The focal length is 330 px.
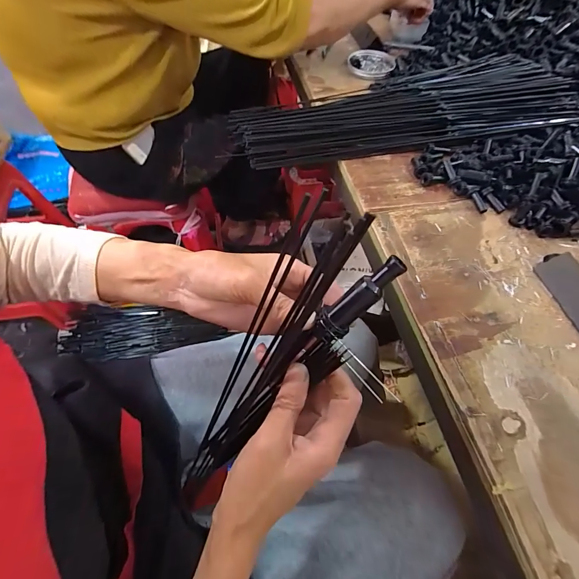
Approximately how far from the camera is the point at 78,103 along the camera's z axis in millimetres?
596

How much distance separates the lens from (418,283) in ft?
1.281

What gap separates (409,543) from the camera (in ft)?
1.044

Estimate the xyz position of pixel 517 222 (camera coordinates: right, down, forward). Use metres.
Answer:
(0.298, -0.088, 0.438)

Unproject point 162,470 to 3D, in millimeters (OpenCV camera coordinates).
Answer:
(-149, 213, 394)

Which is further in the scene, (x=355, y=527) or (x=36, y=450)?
(x=355, y=527)

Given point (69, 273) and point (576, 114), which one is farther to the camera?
point (576, 114)

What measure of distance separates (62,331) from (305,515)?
101.2cm

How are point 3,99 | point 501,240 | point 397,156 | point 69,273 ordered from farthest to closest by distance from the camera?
point 3,99 → point 397,156 → point 501,240 → point 69,273

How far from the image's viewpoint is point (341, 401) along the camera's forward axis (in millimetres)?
240

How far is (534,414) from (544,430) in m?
0.014

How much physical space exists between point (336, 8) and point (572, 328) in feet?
1.938

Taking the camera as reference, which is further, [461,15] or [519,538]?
[461,15]

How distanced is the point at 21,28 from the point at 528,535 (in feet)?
2.890

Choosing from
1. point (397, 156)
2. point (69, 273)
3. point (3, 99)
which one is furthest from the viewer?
point (3, 99)

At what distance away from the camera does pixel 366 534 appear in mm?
321

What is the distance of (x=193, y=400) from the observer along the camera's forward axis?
0.403 m

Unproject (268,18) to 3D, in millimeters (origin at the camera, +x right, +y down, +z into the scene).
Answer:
(-33, -414, 511)

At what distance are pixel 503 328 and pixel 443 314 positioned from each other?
64mm

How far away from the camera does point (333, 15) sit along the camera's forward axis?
561 millimetres

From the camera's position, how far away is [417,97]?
20.88 inches

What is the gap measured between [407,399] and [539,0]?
3.227ft

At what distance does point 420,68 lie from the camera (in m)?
0.609
